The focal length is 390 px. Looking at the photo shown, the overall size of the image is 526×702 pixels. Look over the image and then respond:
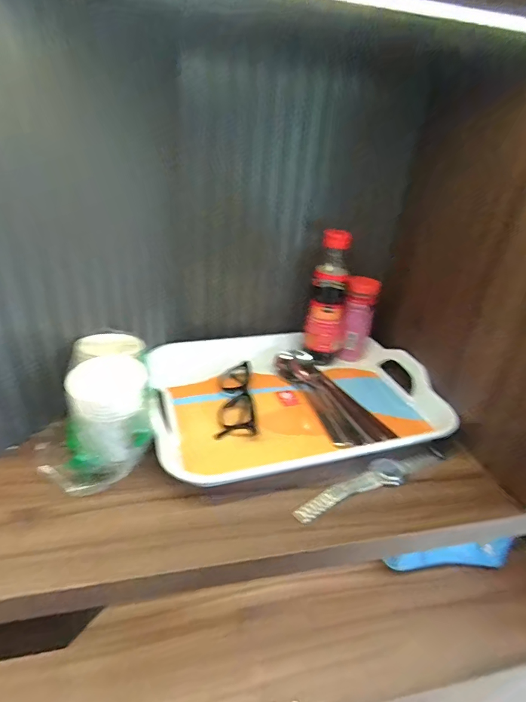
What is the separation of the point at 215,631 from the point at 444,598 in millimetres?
428

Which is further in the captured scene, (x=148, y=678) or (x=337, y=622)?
(x=337, y=622)

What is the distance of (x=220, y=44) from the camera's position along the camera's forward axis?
43.9 centimetres

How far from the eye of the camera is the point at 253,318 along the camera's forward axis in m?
0.633

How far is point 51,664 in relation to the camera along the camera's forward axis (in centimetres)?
59.0

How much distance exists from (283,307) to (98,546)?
0.410m

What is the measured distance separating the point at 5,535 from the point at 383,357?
0.520m

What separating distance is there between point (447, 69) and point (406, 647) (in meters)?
0.885

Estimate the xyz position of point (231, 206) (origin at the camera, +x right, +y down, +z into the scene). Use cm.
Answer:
(-4.4, -20.1, 54.8)

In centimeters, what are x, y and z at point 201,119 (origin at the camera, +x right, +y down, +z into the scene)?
(-7.6, -28.4, 48.3)

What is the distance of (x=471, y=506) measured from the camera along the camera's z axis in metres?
0.418

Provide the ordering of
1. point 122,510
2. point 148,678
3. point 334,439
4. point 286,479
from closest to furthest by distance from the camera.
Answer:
point 122,510, point 286,479, point 334,439, point 148,678

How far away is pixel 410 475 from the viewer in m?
0.438

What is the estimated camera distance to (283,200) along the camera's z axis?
551 millimetres

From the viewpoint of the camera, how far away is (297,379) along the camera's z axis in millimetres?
567

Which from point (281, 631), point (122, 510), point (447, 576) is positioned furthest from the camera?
point (447, 576)

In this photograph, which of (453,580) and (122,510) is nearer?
(122,510)

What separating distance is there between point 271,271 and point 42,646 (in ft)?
2.192

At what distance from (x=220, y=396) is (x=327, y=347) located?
18.6 centimetres

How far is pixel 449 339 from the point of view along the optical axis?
63.4 cm

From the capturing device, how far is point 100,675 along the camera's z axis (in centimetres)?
59.6

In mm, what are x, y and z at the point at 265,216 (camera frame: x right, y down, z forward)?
(4, -190, 558)
